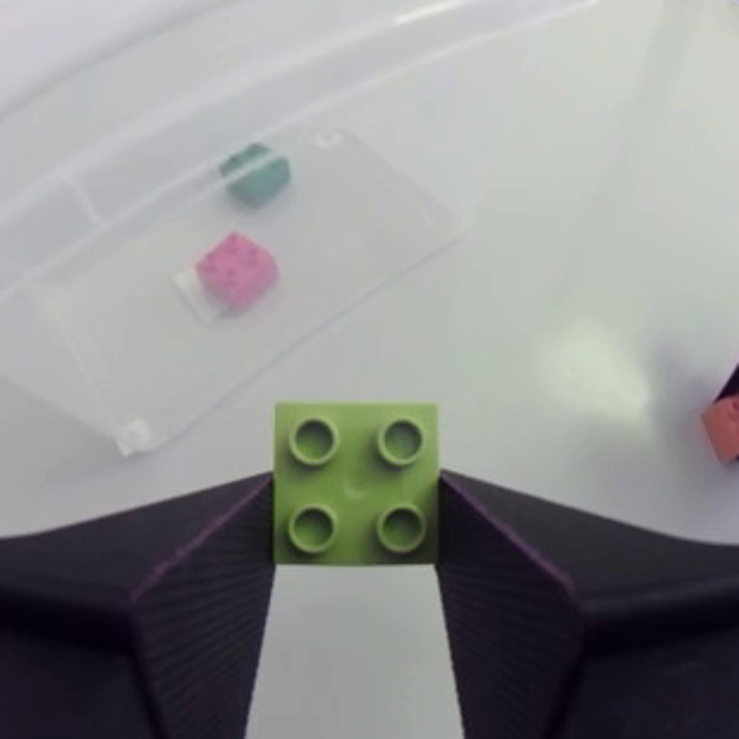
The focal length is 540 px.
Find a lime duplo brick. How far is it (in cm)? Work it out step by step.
Pixel: (357, 481)
Endpoints: (356, 402), (356, 565)
Size in the image = 565 - 402 = 163 px
Real size ≈ 3.3 cm
Depth = focal length × real size / size in the image = 540 × 3.3 / 163 = 10.9 cm
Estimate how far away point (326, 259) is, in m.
0.308
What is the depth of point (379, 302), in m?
0.294
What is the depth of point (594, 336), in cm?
28.1
